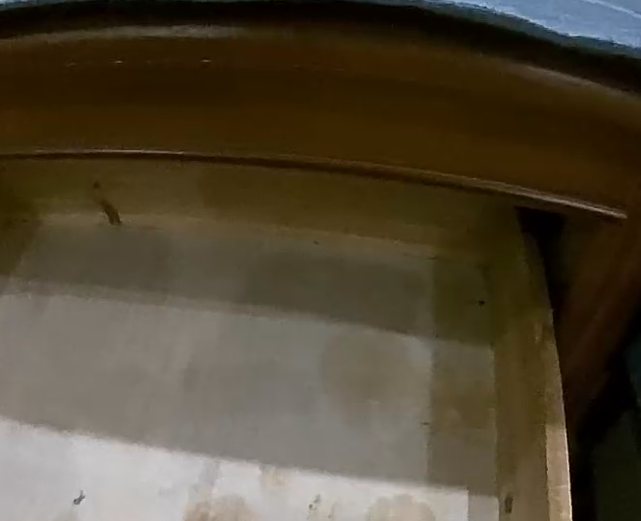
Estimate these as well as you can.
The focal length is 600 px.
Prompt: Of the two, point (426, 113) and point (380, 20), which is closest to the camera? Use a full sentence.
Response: Looking at point (426, 113) and point (380, 20), what sits nearer the lens is point (380, 20).

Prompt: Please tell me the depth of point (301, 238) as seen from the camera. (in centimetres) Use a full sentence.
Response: Point (301, 238) has a depth from the camera of 39.0 centimetres.

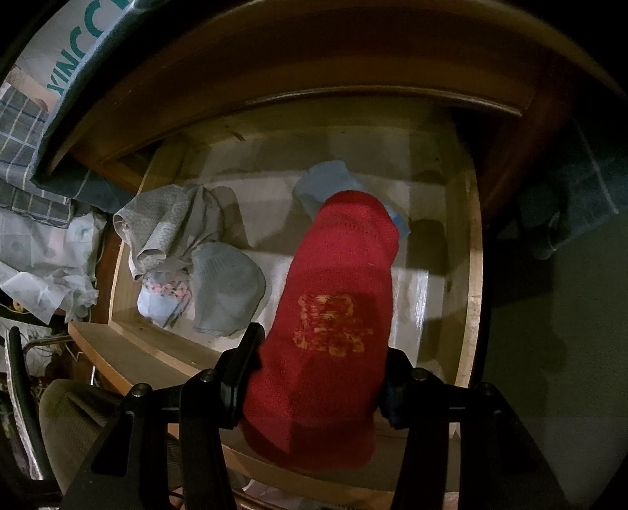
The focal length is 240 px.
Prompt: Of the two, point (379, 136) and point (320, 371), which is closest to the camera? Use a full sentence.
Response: Looking at point (379, 136) and point (320, 371), what sits nearer the lens is point (320, 371).

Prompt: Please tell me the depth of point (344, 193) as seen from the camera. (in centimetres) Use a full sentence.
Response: Point (344, 193) has a depth from the camera of 11.9 centimetres.

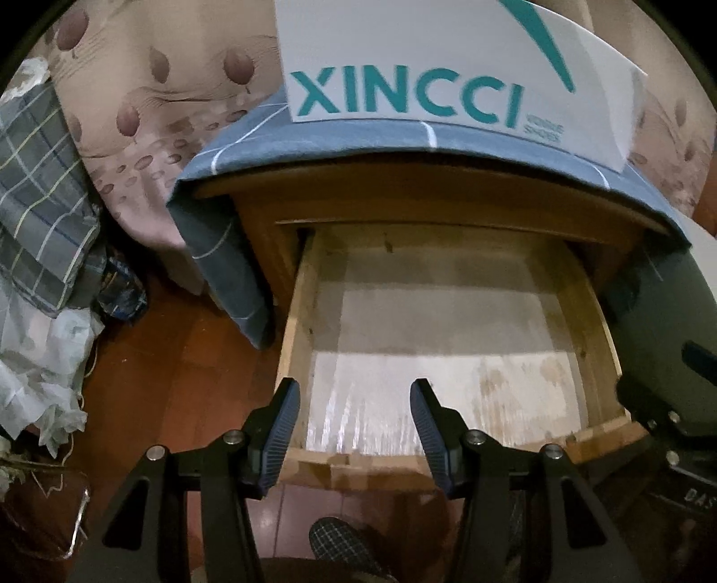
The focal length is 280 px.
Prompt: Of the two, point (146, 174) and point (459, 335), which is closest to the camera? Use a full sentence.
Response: Looking at point (146, 174) and point (459, 335), what sits nearer the lens is point (459, 335).

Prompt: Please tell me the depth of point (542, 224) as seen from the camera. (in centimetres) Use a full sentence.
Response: Point (542, 224) has a depth from the camera of 19.9 centimetres.

